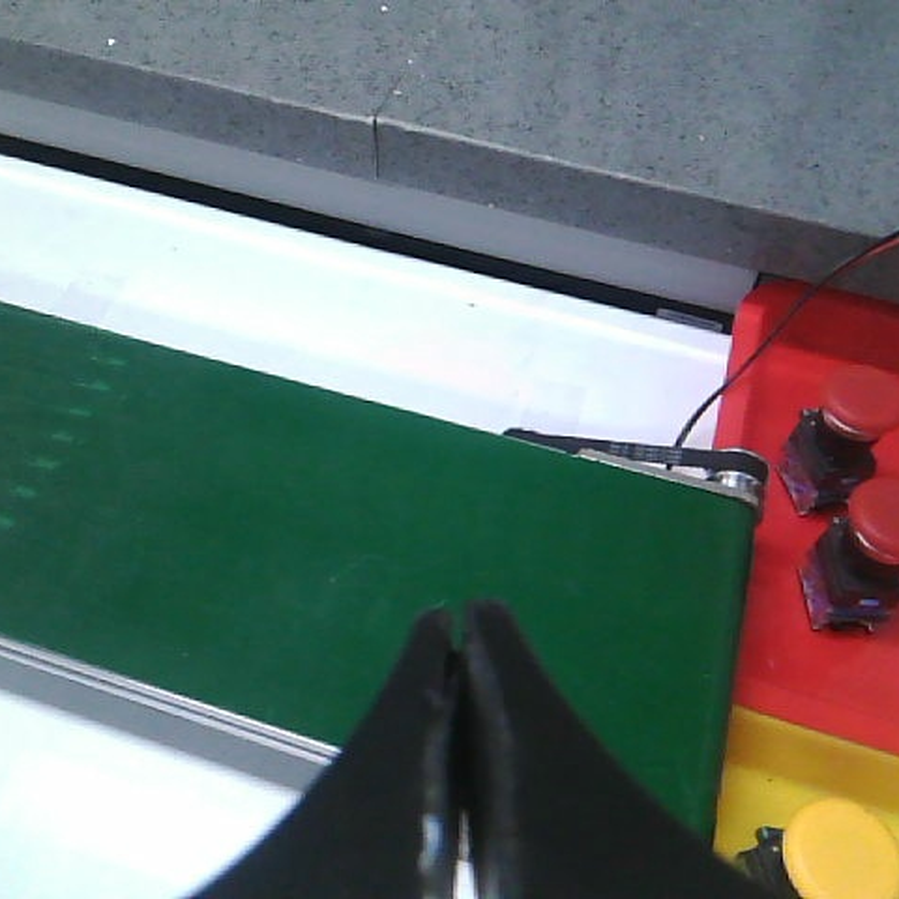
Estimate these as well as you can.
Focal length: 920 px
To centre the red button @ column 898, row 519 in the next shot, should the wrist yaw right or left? right
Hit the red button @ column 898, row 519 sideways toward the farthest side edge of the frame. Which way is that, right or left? left
